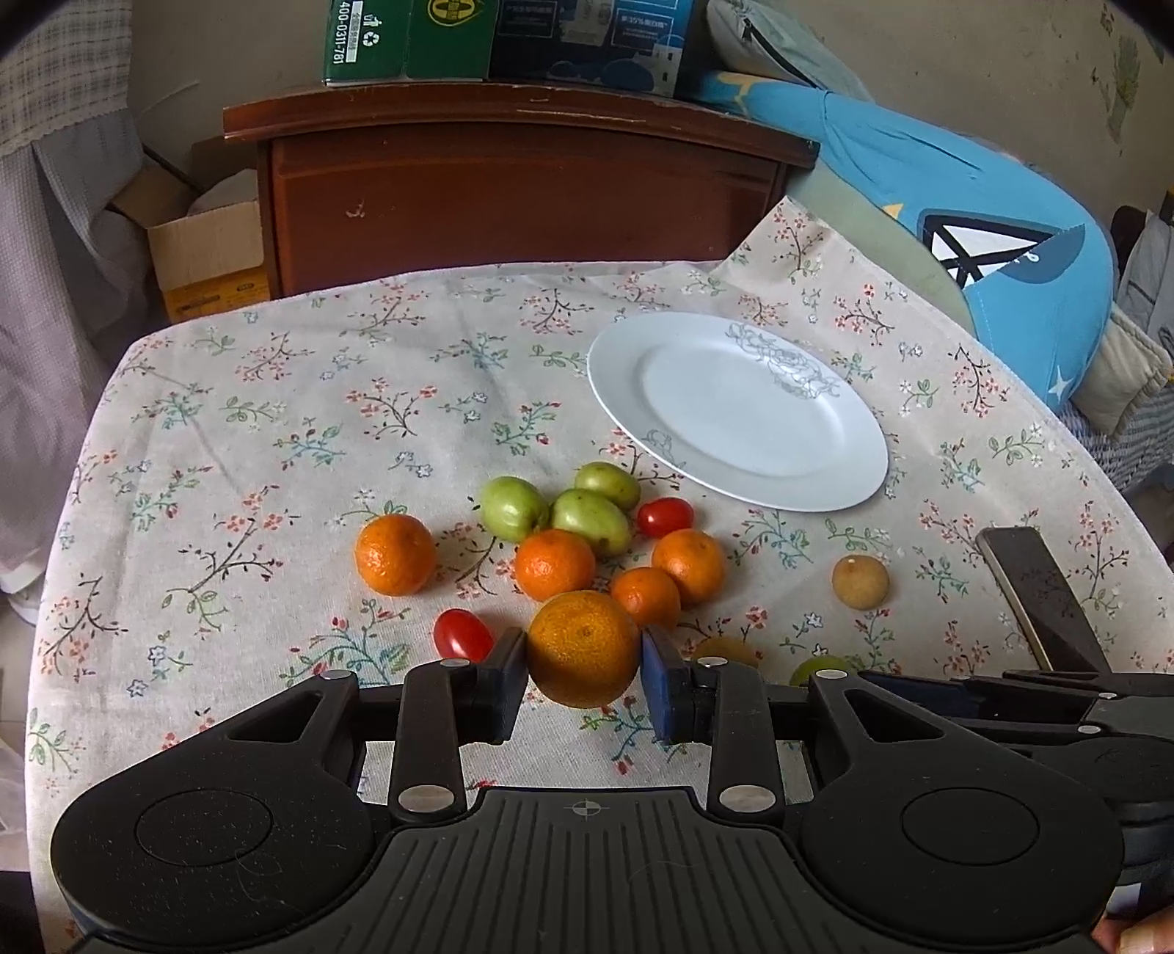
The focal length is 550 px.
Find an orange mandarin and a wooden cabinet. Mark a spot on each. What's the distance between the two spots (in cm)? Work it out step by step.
Orange mandarin: pixel (580, 637), depth ≈ 13.9 cm
Wooden cabinet: pixel (515, 198), depth ≈ 37.7 cm
Offset in the image plane ≈ 28.0 cm
Depth offset = 37.7 - 13.9 = 23.8 cm
Total distance = √(offset in the image plane² + depth offset²) = √(28.0² + 23.8²) = 36.7 cm
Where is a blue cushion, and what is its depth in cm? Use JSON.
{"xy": [990, 244], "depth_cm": 28.1}
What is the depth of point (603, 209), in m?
0.410
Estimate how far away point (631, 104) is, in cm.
32.9
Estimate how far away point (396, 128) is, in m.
0.299
